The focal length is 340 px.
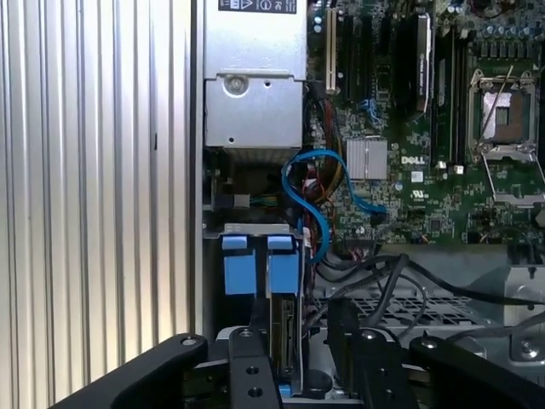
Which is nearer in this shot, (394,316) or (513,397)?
(513,397)

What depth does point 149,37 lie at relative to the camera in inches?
14.52

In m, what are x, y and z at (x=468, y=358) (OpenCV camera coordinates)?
(0.059, 0.045, 0.100)

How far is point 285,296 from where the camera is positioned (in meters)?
0.23

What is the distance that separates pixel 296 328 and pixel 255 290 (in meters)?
0.04

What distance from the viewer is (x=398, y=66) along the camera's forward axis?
351 mm

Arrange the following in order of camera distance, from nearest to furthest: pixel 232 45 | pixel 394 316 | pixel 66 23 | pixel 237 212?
pixel 232 45
pixel 237 212
pixel 394 316
pixel 66 23

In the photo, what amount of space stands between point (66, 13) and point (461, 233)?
498 millimetres

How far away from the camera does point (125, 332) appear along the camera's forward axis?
14.77 inches

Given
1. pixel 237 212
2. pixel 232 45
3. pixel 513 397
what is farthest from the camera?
pixel 237 212

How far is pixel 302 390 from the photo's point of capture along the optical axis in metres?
0.25

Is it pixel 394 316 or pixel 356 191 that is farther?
pixel 356 191

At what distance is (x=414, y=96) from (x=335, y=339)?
0.827 ft

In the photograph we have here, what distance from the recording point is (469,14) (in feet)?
1.18

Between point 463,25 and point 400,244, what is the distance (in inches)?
9.70

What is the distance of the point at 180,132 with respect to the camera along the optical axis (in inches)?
14.75

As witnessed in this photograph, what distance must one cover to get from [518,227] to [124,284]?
447 millimetres

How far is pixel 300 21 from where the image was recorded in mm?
214

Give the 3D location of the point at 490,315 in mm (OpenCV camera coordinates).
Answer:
(204, 100, 312)

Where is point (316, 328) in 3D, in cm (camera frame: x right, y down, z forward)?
(3.9, 10.3, 29.2)

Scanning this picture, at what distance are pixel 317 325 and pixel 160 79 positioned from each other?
0.998ft

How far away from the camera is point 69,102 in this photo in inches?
14.32

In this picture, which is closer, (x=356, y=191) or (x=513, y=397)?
(x=513, y=397)
